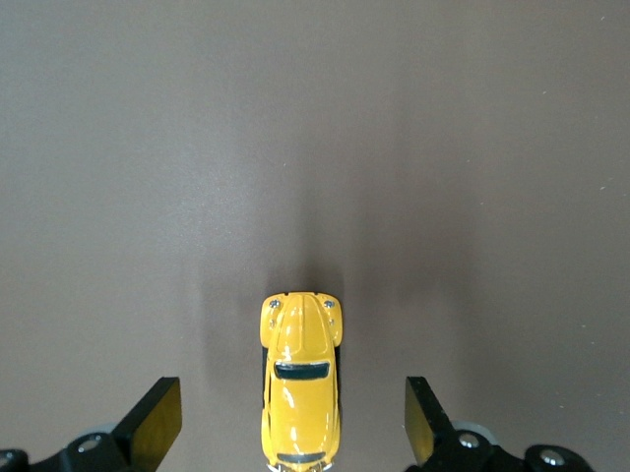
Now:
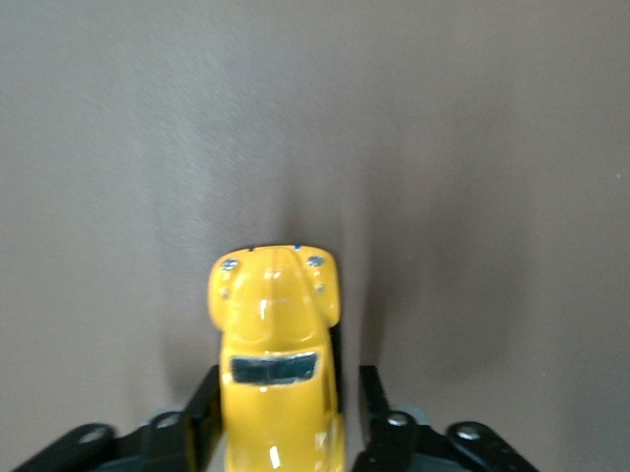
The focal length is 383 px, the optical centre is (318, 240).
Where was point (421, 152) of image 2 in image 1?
out of view
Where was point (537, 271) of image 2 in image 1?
out of view
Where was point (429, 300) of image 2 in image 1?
out of view
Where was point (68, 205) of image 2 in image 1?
out of view
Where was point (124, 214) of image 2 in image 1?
out of view
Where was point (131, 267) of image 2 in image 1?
out of view
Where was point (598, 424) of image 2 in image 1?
out of view
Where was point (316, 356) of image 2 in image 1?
moved
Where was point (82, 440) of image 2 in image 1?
on the gripper
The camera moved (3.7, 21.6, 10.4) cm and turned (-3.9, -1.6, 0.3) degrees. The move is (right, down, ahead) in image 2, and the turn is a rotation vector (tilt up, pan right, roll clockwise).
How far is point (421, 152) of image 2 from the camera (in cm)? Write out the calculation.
In image 1: out of view, so can't triangulate
Estimated depth ~ 15.1 cm
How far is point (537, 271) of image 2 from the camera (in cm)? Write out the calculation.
In image 1: out of view, so can't triangulate
Estimated depth ~ 15.8 cm
